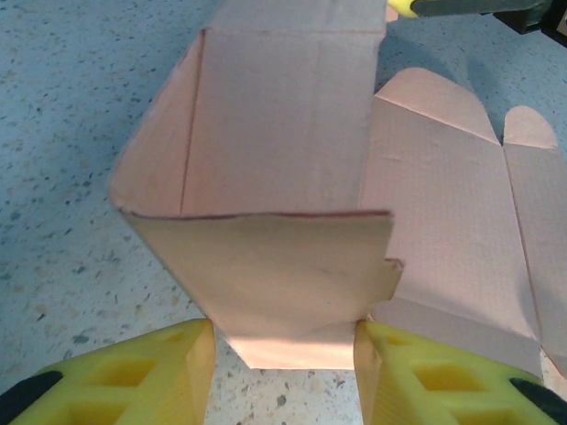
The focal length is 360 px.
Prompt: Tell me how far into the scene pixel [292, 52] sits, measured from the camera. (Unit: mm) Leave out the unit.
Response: 71

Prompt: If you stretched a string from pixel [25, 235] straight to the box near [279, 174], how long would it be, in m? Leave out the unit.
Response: 0.123

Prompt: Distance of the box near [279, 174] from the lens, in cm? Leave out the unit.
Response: 6.5

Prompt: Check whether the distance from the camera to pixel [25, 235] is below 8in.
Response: Yes

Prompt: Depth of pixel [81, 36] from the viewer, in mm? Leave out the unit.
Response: 204

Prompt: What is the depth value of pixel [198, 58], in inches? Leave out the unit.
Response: 2.9

